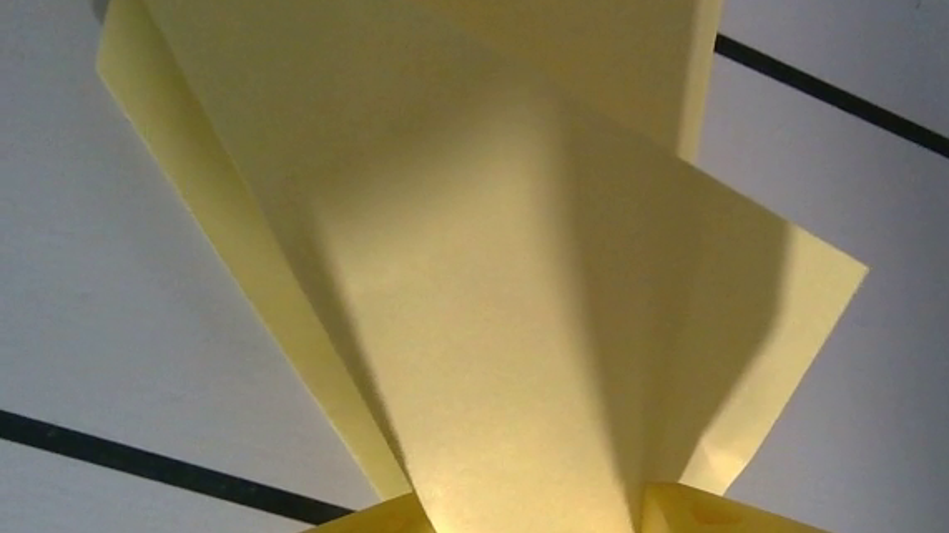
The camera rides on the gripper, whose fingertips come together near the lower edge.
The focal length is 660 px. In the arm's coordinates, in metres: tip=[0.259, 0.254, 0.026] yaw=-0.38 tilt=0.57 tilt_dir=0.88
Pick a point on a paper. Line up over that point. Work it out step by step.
Paper: pixel (499, 210)
Where the gripper would land: (544, 521)
Gap right in the image ~ -0.006 m
Gap up in the image ~ 0.044 m
Image right, in the arm's axes = (cos(yaw), sin(yaw)) = (cos(-0.38), sin(-0.38)) = (0.929, -0.371)
Image up, in the arm's axes = (-sin(yaw), cos(yaw)) = (0.371, 0.929)
Move = gap right * image right + gap up * image up = -0.006 * (0.929, -0.371) + 0.044 * (0.371, 0.929) = (0.011, 0.043) m
New position = tip + move = (0.259, 0.254) + (0.011, 0.043) = (0.270, 0.297) m
Length of the move = sqrt(0.011**2 + 0.043**2) = 0.044 m
Lined up to begin with (within 0.02 m)? 0.044 >= 0.02, so no
